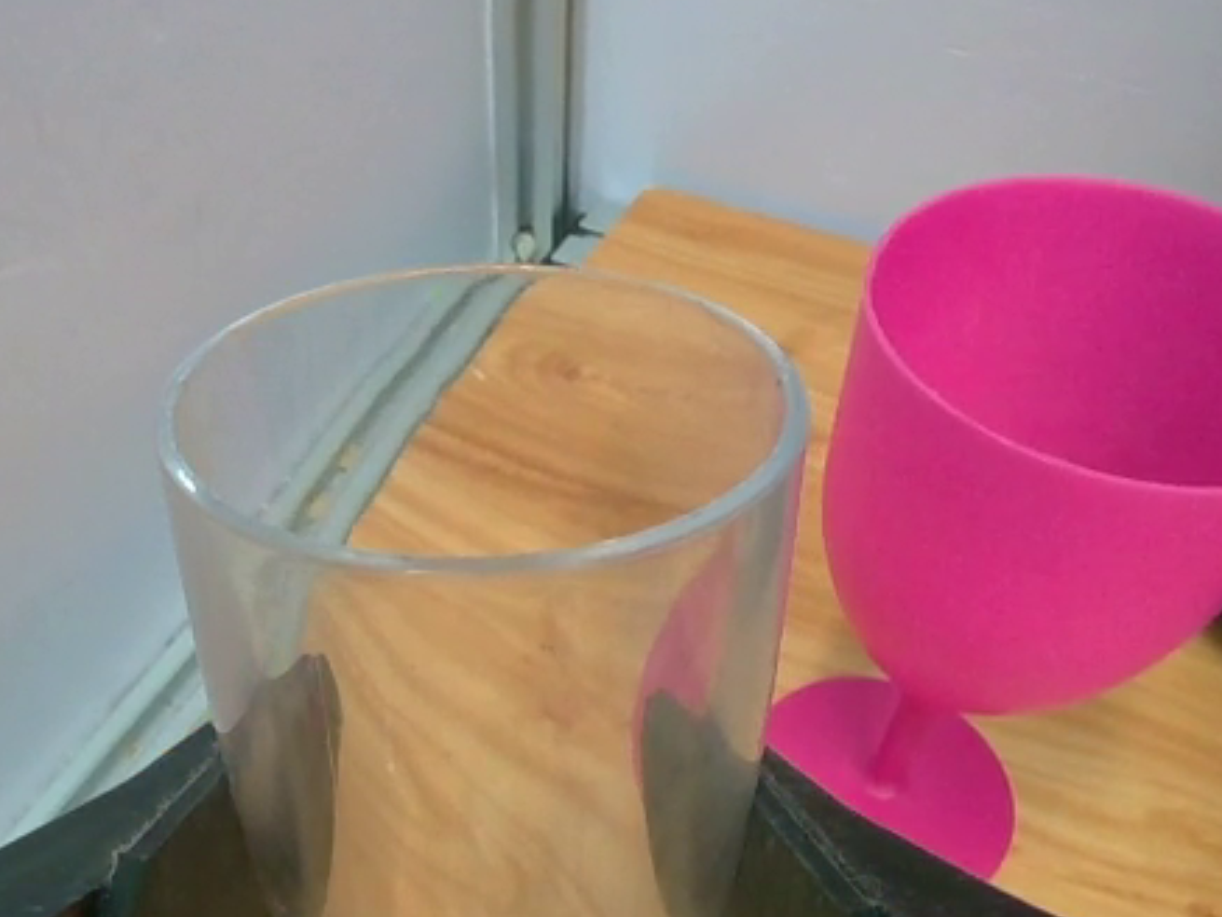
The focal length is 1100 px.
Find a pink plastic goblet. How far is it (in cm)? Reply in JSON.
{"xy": [1111, 384], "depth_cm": 22.3}
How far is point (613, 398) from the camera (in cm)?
12.3
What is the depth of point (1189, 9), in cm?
36.3
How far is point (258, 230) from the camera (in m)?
0.368
